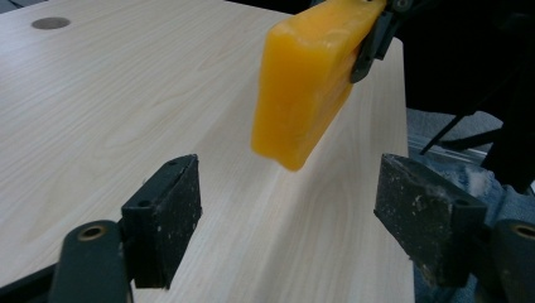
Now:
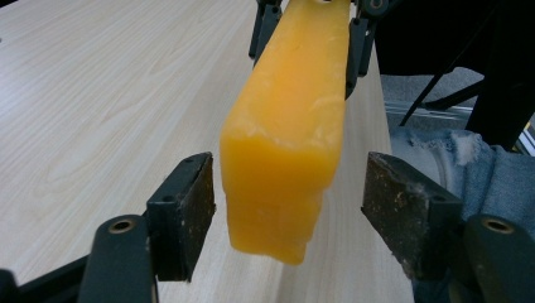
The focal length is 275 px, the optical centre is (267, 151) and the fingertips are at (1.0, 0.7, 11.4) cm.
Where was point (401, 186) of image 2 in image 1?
[420, 189]
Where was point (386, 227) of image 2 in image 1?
[403, 231]
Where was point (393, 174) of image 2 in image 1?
[410, 177]
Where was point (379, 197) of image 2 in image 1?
[394, 200]
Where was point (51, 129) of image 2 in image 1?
[109, 104]
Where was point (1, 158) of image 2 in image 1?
[67, 122]
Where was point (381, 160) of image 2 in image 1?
[396, 162]
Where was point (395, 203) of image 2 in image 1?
[413, 207]
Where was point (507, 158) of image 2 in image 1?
[517, 198]
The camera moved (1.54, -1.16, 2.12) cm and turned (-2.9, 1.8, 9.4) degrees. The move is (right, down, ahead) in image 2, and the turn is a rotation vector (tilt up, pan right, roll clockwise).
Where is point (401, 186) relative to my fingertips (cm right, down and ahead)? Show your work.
In image 1: (420, 189)
Lens distortion: small
With the camera's turn undone = (420, 189) rotated by (2.9, -1.8, -9.4) degrees = (411, 150)
Parallax in y = 150 - 186 = -36 px
Pixels from centre = 150 - 151 = -1 px
Depth = (focal length * move down - pixels from centre * move ahead) / parallax = (275 * (-1.16) - (-1) * 2.12) / (-36) = (-319 - (-2.12)) / (-36) = -316.88 / (-36) = 8.8 cm
Right of the camera = (x - centre x) * depth / focal length = (401 - 267) * 8.8 / 275 = 4.3 cm
Down from the camera = (y - centre y) * depth / focal length = (186 - 151) * 8.8 / 275 = 1.1 cm
Offset = (right, down, depth) - fingertips = (4.3, 1.1, 8.8) - (1.0, 0.7, 11.4) = (3.3, 0.4, -2.6) cm
If I closed now, would that point be between the fingertips? maybe
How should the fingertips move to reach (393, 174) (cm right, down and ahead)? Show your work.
In image 1: (410, 177)
Lens distortion: small
With the camera's turn undone = (410, 177) rotated by (2.9, -1.8, -9.4) degrees = (400, 140)
Parallax in y = 140 - 174 = -34 px
Pixels from centre = 140 - 151 = -11 px
Depth = (focal length * move down - pixels from centre * move ahead) / parallax = (275 * (-1.16) - (-11) * 2.12) / (-34) = (-319 - (-23.32)) / (-34) = -295.68 / (-34) = 8.7 cm
Right of the camera = (x - centre x) * depth / focal length = (393 - 267) * 8.7 / 275 = 4.0 cm
Down from the camera = (y - centre y) * depth / focal length = (174 - 151) * 8.7 / 275 = 0.7 cm
Offset = (right, down, depth) - fingertips = (4.0, 0.7, 8.7) - (1.0, 0.7, 11.4) = (3.0, 0.0, -2.7) cm
If I closed now, would that point be between the fingertips? maybe
